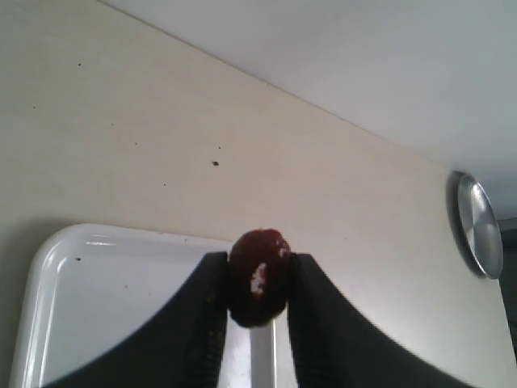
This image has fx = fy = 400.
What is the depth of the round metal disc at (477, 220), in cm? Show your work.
Real size: about 19.9 cm
Edges: (461, 177), (498, 276)
Size in pixels = sqrt((498 - 461)^2 + (276 - 177)^2) = 106 px
Distance = focal length * real size / size in pixels = 400 * 19.9 / 106 = 75.1 cm
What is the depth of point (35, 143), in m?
0.249
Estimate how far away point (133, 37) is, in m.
0.323
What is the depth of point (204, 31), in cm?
35.6
